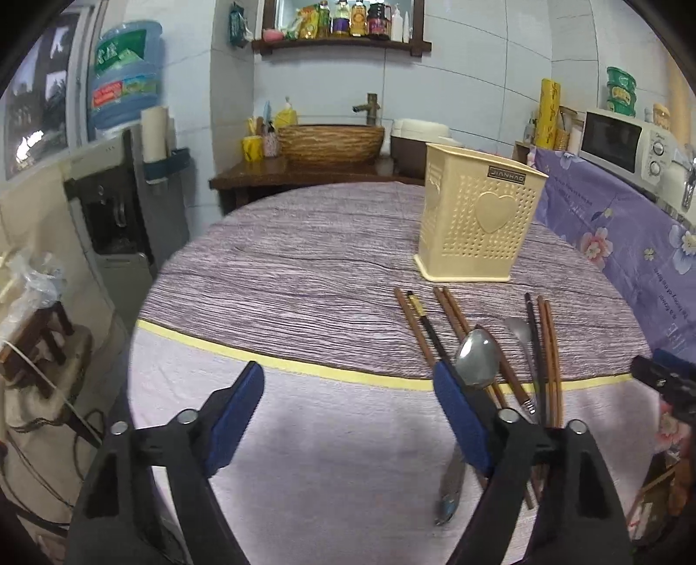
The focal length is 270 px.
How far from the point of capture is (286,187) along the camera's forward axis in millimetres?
809

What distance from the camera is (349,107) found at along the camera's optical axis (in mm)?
990

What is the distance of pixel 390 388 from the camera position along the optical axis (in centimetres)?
19.8

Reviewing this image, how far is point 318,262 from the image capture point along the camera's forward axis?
1.103 ft

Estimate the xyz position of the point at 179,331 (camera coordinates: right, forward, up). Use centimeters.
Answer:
(-17.1, 23.0, -4.1)

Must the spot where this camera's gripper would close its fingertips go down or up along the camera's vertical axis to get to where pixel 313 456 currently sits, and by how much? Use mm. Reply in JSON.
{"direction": "down", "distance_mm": 74}

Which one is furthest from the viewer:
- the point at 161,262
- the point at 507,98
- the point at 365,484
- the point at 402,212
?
the point at 507,98

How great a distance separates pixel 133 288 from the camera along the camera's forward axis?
0.75 meters

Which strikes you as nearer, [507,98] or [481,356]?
[481,356]

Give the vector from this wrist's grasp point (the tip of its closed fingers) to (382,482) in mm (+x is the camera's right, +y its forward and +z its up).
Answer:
(22, 7, -87)

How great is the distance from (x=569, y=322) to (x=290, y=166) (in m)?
0.89

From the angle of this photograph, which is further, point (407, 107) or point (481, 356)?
point (407, 107)

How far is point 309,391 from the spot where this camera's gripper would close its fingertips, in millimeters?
80

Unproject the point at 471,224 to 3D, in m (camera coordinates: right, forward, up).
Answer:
(0.136, 0.267, 0.074)

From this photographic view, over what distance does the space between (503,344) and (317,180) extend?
2.311 feet

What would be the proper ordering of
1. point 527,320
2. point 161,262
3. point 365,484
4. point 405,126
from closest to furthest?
1. point 365,484
2. point 527,320
3. point 405,126
4. point 161,262

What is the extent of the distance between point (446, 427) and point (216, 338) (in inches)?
8.39

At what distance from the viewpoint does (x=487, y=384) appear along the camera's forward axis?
18.8 cm

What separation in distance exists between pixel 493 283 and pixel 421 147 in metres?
0.53

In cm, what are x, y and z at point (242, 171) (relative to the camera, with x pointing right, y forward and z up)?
(-37.2, 81.6, 42.0)

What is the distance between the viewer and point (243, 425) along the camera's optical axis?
83mm

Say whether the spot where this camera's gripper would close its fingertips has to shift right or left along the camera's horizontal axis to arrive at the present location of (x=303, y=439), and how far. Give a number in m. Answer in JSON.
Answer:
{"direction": "left", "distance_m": 0.030}

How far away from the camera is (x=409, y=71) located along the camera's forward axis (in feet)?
2.84

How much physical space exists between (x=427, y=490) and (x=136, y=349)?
28.7 cm

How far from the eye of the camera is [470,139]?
1.04m

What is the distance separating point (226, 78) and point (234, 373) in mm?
1045

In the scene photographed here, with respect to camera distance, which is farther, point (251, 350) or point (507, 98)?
point (507, 98)
